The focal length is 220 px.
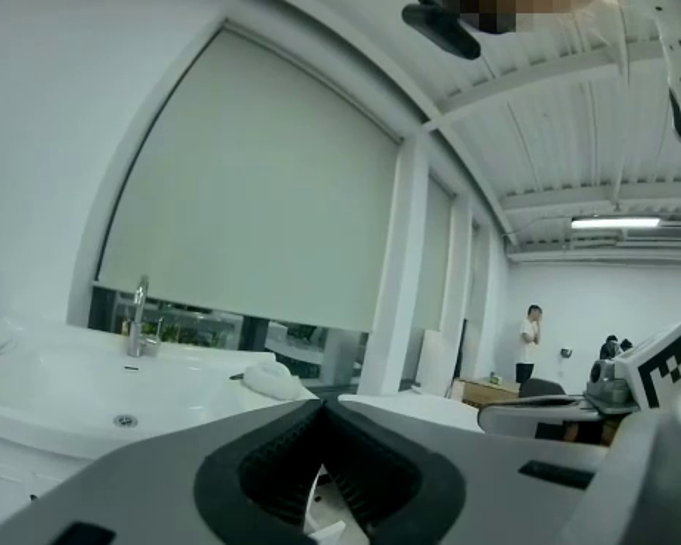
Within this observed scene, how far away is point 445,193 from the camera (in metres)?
2.347

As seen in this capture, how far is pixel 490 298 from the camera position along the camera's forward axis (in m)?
2.818

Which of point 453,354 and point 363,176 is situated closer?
point 363,176

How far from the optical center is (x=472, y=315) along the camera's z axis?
9.087 ft

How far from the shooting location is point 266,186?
104.2 cm

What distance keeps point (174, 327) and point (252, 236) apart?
2.973 ft

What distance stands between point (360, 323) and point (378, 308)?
0.612 ft

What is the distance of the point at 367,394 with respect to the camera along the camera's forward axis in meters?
1.394

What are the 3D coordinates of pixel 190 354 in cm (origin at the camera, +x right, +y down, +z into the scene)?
(-51.8, 28.0, 64.1)

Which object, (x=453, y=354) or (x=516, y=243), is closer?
(x=453, y=354)

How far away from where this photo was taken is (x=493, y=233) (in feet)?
9.759

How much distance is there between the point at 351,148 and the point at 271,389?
1485mm

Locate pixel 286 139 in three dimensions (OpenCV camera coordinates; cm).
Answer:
(-28.2, -73.9, 111.5)

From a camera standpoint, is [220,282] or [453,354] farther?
[453,354]

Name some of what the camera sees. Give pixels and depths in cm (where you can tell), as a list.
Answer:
- sink basin (95, 389)
- tap (134, 340): 49.2 cm

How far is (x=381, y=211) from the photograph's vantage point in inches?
62.70

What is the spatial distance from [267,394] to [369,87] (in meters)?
1.885

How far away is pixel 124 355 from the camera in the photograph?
0.469 meters
